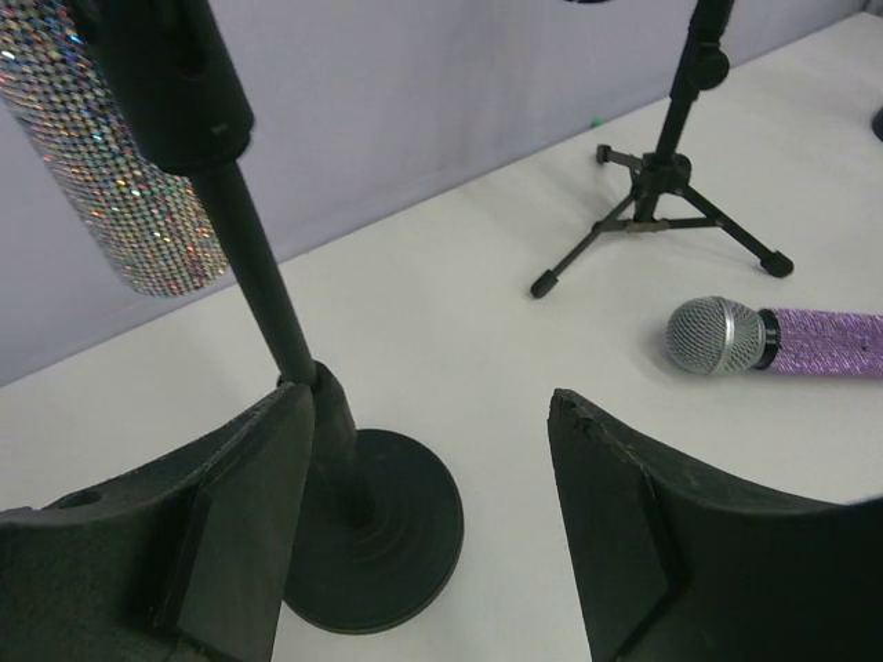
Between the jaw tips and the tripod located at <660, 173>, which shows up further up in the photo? the tripod located at <660, 173>
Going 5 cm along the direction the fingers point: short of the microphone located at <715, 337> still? yep
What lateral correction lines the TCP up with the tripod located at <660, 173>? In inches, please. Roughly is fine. 6 in to the right
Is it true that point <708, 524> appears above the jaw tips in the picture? nope
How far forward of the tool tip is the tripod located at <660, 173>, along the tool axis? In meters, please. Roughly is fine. around 0.25 m
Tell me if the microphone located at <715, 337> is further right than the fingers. yep
